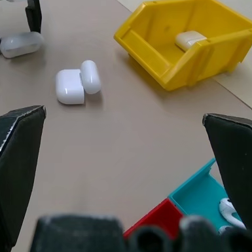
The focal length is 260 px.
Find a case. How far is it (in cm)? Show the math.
Position in the image: (21, 42)
Edge pixels: (18, 33), (24, 54)
Span in the image = √((24 − 18)² + (54 − 33)²) = 22 px
Actual span ≈ 2.7 cm
Depth = focal length × actual span ÷ span in the image = 260 × 2.7 ÷ 22 = 31.9 cm
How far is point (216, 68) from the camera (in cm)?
35.0
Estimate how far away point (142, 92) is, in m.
0.319
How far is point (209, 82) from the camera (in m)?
0.354
